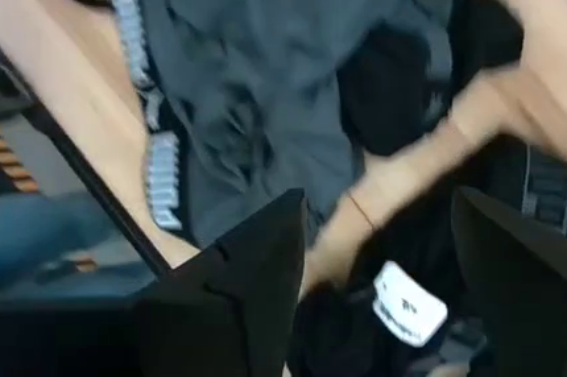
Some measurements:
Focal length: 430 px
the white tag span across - 4.7 centimeters
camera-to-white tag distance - 25.7 centimeters
